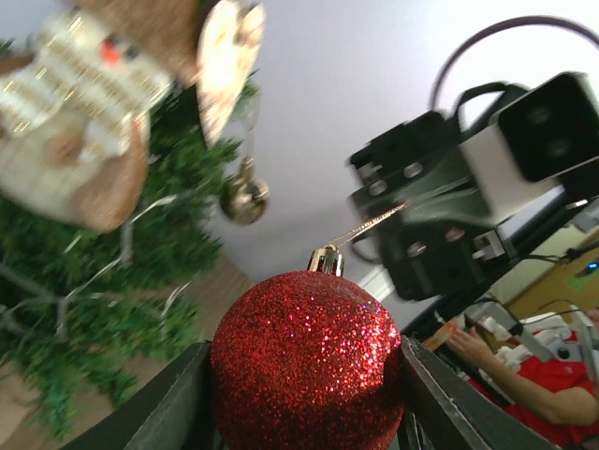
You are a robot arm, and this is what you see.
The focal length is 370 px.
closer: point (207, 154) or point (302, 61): Point (207, 154)
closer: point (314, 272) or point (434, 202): Point (314, 272)
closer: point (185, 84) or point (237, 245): Point (185, 84)
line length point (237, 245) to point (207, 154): 66.0 cm
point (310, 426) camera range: 6.9 cm
